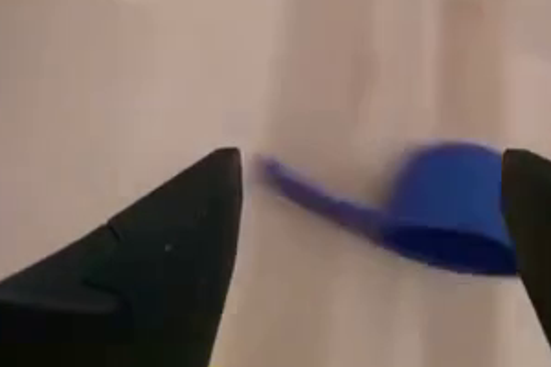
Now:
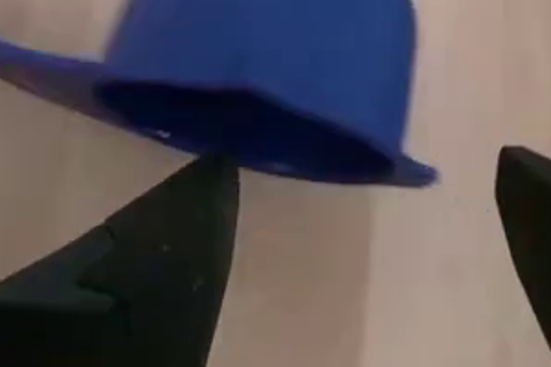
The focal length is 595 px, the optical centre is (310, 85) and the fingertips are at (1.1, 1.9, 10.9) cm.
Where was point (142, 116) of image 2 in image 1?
[411, 245]
